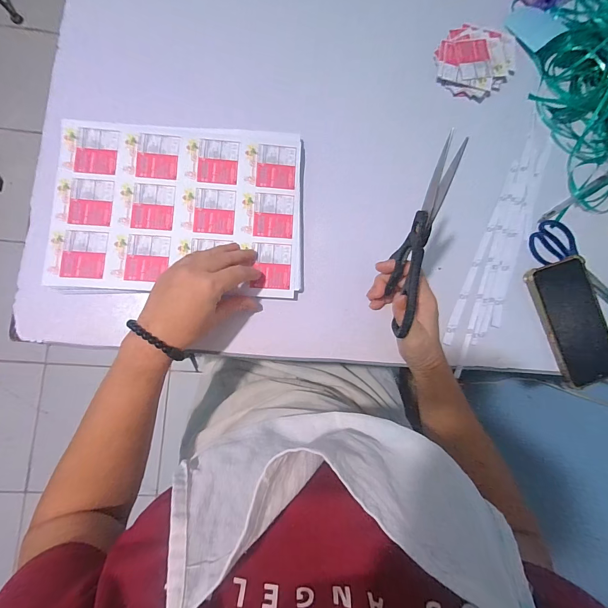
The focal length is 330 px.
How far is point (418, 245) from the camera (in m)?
0.321
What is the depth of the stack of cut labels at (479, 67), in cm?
47.8
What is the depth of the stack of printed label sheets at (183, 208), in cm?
40.9
